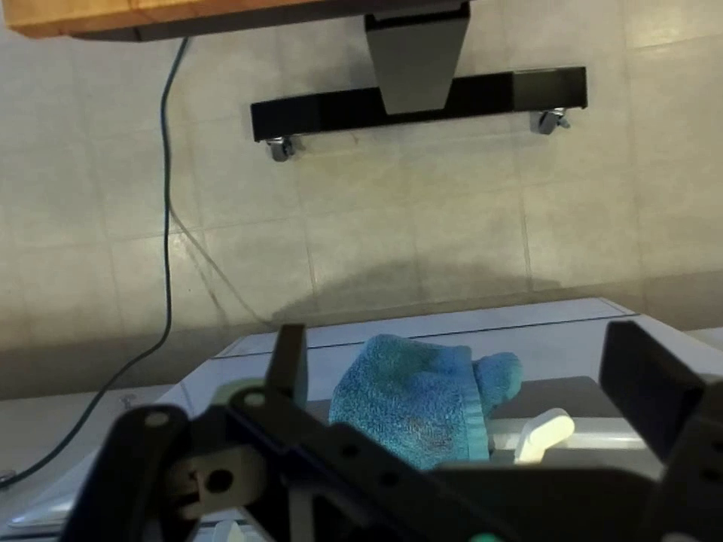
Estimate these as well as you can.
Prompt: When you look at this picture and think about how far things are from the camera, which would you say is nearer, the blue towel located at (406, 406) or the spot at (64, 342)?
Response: The blue towel located at (406, 406)

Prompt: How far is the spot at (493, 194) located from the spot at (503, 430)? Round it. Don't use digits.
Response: Seventy-eight centimetres

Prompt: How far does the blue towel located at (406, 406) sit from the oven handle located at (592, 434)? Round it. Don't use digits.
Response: Fourteen centimetres

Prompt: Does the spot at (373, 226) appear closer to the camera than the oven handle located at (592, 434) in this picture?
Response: Nope

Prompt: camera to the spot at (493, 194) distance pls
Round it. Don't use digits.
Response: One hundred twelve centimetres

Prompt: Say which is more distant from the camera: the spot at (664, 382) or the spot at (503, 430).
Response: The spot at (503, 430)

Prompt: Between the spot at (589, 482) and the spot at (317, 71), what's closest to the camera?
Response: The spot at (589, 482)

